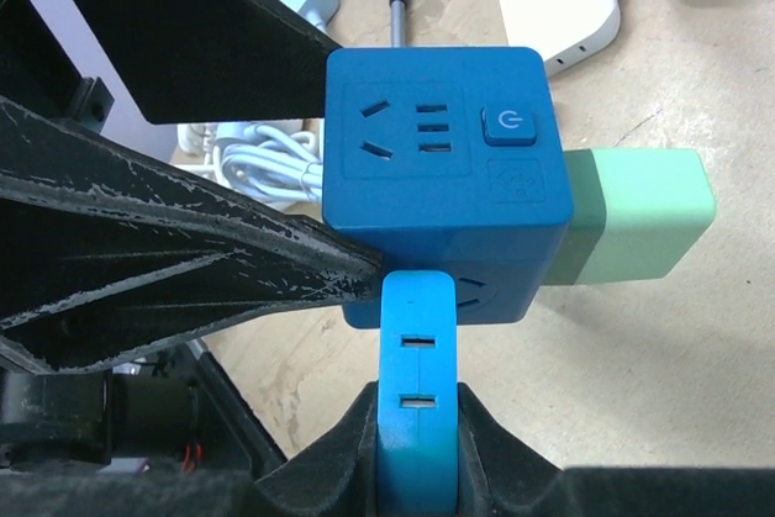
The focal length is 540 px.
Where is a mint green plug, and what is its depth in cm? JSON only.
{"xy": [643, 196], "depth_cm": 14.0}
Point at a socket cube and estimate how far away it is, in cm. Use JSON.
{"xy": [447, 179], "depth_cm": 12.4}
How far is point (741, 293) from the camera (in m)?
0.213
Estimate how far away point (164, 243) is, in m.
0.110
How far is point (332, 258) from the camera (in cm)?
11.7
